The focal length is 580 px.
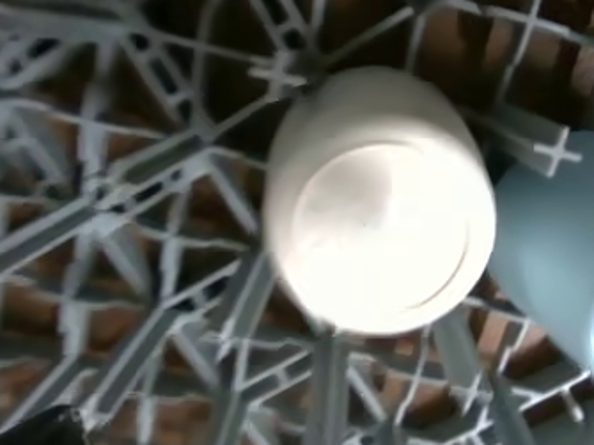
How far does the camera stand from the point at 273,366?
0.26m

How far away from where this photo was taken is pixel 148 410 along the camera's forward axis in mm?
267

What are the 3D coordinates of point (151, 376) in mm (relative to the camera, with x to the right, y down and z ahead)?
(-64, 69, 263)

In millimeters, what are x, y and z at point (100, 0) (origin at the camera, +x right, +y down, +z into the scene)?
(-72, -82, 221)

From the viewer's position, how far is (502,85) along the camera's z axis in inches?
8.45

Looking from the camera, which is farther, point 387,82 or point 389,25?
point 389,25

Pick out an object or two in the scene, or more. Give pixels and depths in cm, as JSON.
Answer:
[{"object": "white cup", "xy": [378, 202], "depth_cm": 14.1}]

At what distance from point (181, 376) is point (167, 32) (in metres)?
0.15

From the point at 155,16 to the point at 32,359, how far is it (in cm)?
15.9

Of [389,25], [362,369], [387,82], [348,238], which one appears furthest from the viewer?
[362,369]

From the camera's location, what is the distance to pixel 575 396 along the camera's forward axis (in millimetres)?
258

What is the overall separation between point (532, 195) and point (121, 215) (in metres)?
0.16

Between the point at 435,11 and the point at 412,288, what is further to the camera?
the point at 435,11

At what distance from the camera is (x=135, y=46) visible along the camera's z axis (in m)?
0.23

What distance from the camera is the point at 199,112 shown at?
230 millimetres

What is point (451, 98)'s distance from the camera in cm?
23.1

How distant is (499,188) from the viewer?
0.653ft

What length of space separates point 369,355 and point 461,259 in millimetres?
117
